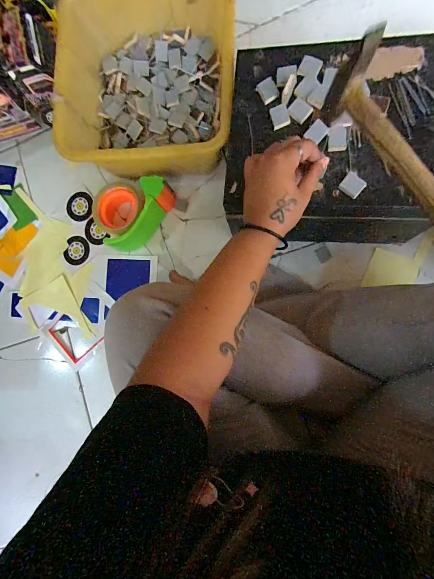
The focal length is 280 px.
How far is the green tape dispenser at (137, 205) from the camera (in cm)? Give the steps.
Edge pixels: (94, 204), (175, 204)
Physical size ≈ 14.7 cm
Size in pixels = 175 − 94 = 81 px
Distance from the camera = focal length × physical size / size in pixels = 280 × 14.7 / 81 = 50.8 cm
